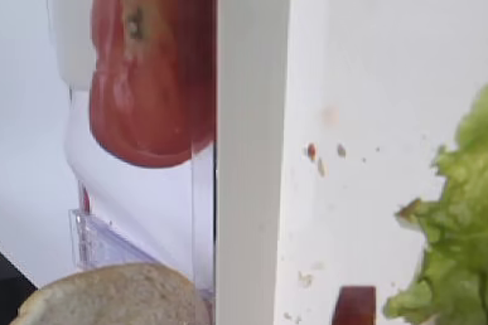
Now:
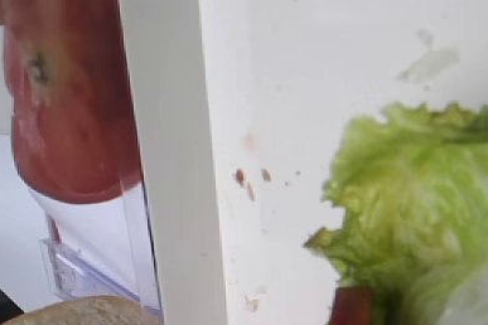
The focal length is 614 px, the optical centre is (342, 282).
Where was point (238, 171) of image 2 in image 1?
[310, 146]
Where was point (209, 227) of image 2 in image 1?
[270, 201]
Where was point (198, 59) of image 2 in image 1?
[282, 34]
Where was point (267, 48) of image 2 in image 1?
[362, 26]
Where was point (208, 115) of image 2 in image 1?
[284, 90]
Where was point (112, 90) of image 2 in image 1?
[196, 56]
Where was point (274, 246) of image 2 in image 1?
[339, 222]
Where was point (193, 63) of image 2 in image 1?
[277, 37]
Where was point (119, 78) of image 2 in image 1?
[203, 45]
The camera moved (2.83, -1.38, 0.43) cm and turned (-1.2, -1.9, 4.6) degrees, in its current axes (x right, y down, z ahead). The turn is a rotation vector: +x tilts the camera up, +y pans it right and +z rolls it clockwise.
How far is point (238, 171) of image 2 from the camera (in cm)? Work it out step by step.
Match in image 1: (310, 146)
Lens distortion: small
Corrected for the turn = (310, 146) rotated by (1.2, 1.9, -4.6) degrees = (319, 135)
Disparity in x = 319 − 238 = 81 px
Pixels from centre = 319 − 342 = -23 px
Depth = (focal length × move right − pixels from centre × move ahead) ÷ disparity = (614 × 2.83 − (-23) × 0.43) ÷ 81 = (1737.62 − (-9.89)) ÷ 81 = 1747.51 ÷ 81 = 21.6 cm
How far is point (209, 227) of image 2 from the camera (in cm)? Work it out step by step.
Match in image 1: (270, 201)
Lens distortion: small
Corrected for the turn = (270, 201) rotated by (1.2, 1.9, -4.6) degrees = (284, 193)
Disparity in x = 284 − 209 = 75 px
Pixels from centre = 284 − 342 = -58 px
Depth = (focal length × move right − pixels from centre × move ahead) ÷ disparity = (614 × 2.83 − (-58) × 0.43) ÷ 75 = (1737.62 − (-24.94)) ÷ 75 = 1762.56 ÷ 75 = 23.5 cm
